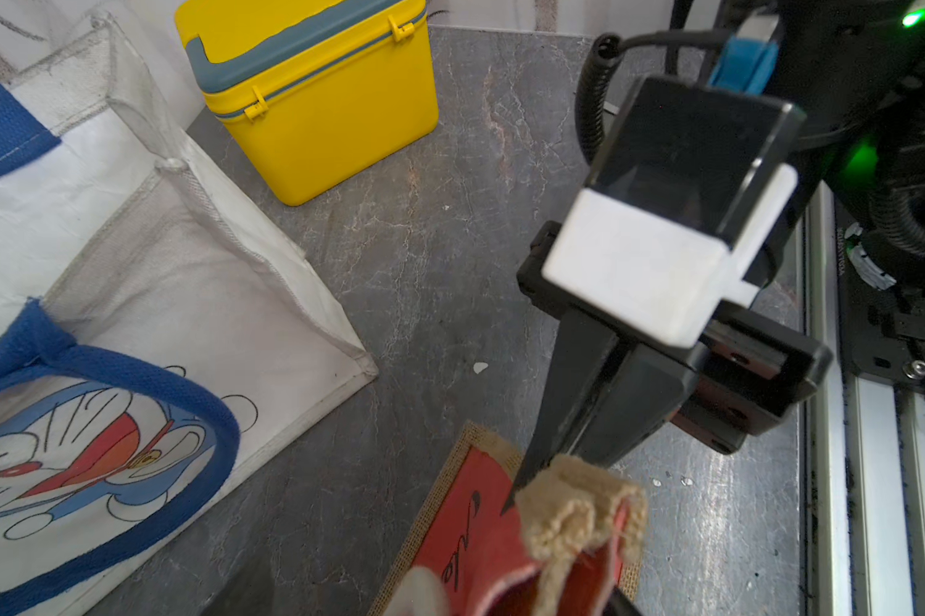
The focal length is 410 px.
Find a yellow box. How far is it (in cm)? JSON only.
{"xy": [308, 37], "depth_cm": 33.1}
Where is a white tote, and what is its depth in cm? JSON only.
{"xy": [24, 488], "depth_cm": 22.0}
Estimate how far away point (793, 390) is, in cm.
12.1
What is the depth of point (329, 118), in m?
0.378
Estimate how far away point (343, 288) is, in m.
0.375
